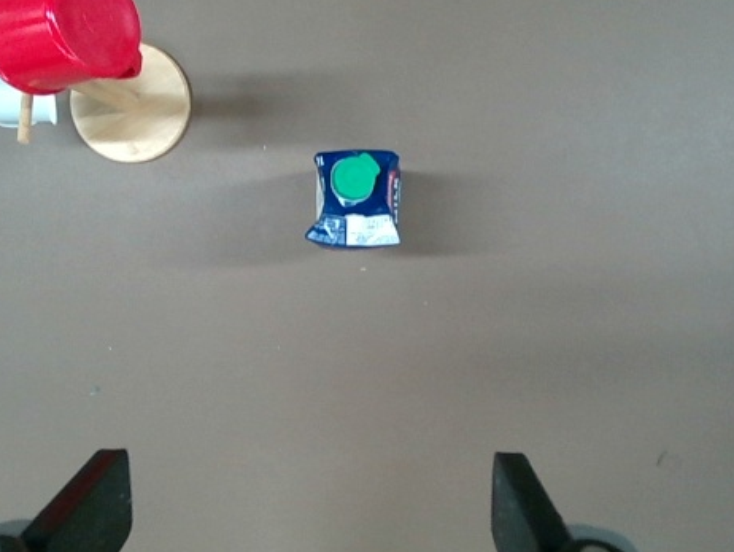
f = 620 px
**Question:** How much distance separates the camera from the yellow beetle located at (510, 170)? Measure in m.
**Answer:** not in the image

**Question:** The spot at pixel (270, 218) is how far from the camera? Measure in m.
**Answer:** about 0.654 meters

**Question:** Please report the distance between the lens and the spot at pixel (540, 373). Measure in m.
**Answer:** about 0.675 meters

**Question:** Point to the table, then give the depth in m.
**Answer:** (313, 511), 0.692 meters

